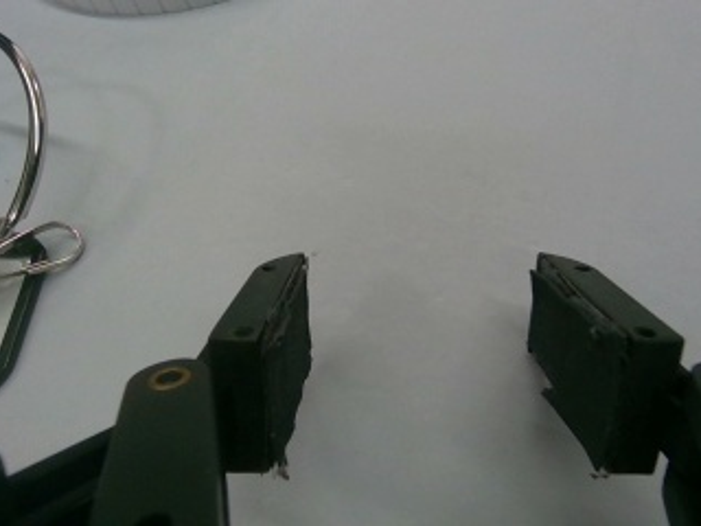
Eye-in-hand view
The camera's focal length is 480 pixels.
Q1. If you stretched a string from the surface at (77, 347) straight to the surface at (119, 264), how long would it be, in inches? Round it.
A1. Approximately 1 in

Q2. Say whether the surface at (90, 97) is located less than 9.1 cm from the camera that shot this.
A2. No

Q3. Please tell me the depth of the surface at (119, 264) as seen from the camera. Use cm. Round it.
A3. Approximately 14 cm

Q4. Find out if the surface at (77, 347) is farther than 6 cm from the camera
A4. Yes

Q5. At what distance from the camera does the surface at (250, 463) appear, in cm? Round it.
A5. Approximately 7 cm

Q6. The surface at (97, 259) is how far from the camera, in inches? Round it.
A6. Approximately 5 in

